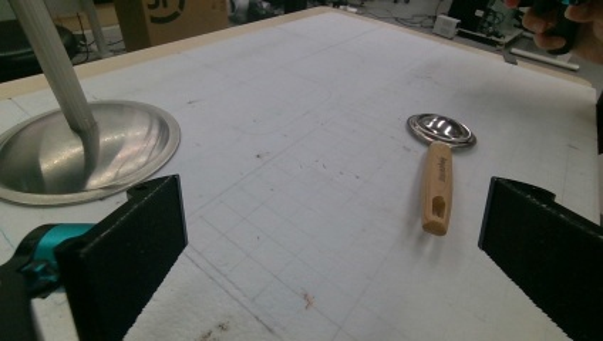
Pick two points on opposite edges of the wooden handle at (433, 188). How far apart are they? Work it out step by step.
Real size ~ 2.1 cm
Edges: (423, 188), (451, 188)
Size in the image = 451 - 423 = 28 px
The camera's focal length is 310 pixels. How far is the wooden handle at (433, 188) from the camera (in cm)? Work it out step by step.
Depth = focal length * real size / size in the image = 310 * 2.1 / 28 = 23.2 cm
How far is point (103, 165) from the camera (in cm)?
24.5
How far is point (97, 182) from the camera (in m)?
0.233
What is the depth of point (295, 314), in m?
0.177
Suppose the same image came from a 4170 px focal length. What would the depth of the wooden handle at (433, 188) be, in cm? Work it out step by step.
Depth = focal length * real size / size in the image = 4170 * 2.1 / 28 = 312.8 cm
